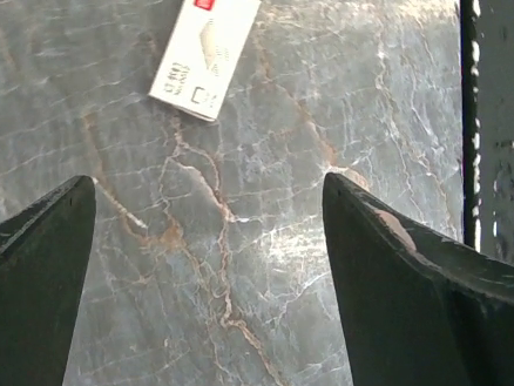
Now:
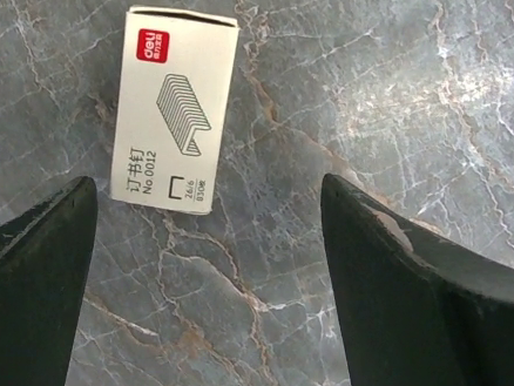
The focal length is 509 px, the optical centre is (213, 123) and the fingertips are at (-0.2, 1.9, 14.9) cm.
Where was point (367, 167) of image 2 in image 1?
[323, 122]
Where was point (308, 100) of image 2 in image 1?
[291, 67]
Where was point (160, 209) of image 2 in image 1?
[180, 112]
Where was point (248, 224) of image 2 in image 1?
[234, 149]
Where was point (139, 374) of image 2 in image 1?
[123, 260]
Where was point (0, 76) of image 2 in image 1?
[90, 7]
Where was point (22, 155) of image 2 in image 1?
[88, 65]
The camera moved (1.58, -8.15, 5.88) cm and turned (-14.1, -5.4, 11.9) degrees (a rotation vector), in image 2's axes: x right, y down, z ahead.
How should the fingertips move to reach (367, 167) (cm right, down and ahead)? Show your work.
Same point in image 1: (323, 122)
Lens distortion: small
Corrected for the turn = (323, 122) rotated by (14.1, 5.4, -11.9) degrees = (363, -37)
Shift in y = -37 - 167 = -204 px
Pixels from centre = -37 - 123 = -160 px
Depth = (focal length * move down - pixels from centre * move ahead) / shift = (509 * (-8.15) - (-160) * 5.88) / (-204) = (-4148.35 - (-940.8)) / (-204) = -3207.55 / (-204) = 15.7 cm
Right of the camera = (x - centre x) * depth / focal length = (367 - 213) * 15.7 / 509 = 4.8 cm
Down from the camera = (y - centre y) * depth / focal length = (167 - 123) * 15.7 / 509 = 1.4 cm
From the fingertips = (right, down, depth) - fingertips = (4.8, 1.4, 15.7) - (-0.2, 1.9, 14.9) = (5.0, -0.5, 0.8) cm
Between the fingers? maybe
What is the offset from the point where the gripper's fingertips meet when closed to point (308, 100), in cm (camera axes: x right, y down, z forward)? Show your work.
Same point in image 1: (291, 67)
Lens distortion: small
Corrected for the turn = (291, 67) rotated by (14.1, 5.4, -11.9) degrees = (319, -90)
Shift in y = -90 - 100 = -190 px
Pixels from centre = -90 - 123 = -213 px
Depth = (focal length * move down - pixels from centre * move ahead) / shift = (509 * (-8.15) - (-213) * 5.88) / (-190) = (-4148.35 - (-1252.44)) / (-190) = -2895.91 / (-190) = 15.2 cm
Right of the camera = (x - centre x) * depth / focal length = (308 - 213) * 15.2 / 509 = 2.8 cm
Down from the camera = (y - centre y) * depth / focal length = (100 - 123) * 15.2 / 509 = -0.7 cm
From the fingertips = (right, down, depth) - fingertips = (2.8, -0.7, 15.2) - (-0.2, 1.9, 14.9) = (3.0, -2.6, 0.3) cm
Between the fingers? no
